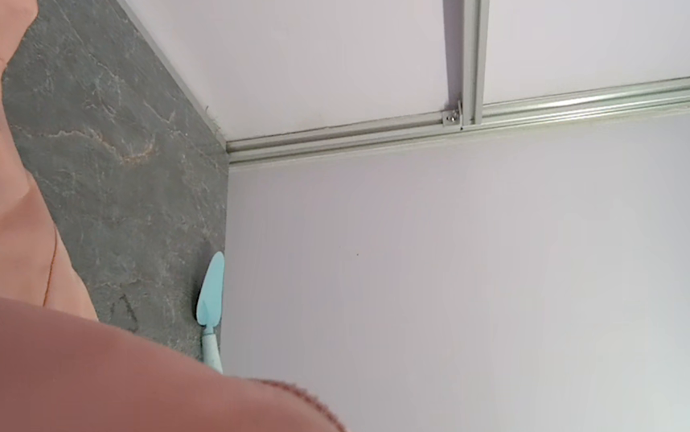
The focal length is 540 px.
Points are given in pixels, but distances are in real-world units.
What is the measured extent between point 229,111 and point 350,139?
191 mm

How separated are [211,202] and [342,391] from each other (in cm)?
30.9

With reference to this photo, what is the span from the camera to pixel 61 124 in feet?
1.551

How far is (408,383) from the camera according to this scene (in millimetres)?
751

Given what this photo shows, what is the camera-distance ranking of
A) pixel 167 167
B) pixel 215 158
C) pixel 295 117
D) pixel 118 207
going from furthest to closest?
pixel 295 117 → pixel 215 158 → pixel 167 167 → pixel 118 207

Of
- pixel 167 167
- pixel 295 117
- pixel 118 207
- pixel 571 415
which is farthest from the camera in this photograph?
pixel 295 117

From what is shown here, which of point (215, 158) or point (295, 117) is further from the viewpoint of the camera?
point (295, 117)

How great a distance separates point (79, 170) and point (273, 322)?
39.4cm

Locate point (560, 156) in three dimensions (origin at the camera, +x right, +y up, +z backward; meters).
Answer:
(0.338, 0.087, -0.823)

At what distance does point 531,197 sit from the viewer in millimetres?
811

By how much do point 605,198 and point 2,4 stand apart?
758mm

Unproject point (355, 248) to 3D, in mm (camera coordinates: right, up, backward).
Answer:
(20, -47, -830)

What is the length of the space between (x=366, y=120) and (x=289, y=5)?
25.6 centimetres

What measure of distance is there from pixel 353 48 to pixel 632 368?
54.7 cm

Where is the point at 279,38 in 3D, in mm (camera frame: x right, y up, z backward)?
(-82, 214, -701)

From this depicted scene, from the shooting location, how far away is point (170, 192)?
0.653 metres

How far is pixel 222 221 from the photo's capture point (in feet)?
2.651

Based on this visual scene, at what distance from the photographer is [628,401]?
2.282ft

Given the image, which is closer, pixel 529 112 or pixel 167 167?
pixel 167 167

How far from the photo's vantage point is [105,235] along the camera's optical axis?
0.518m

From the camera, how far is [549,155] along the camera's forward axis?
828 millimetres

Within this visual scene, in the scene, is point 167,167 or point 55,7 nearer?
point 55,7

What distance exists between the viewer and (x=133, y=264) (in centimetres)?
55.9
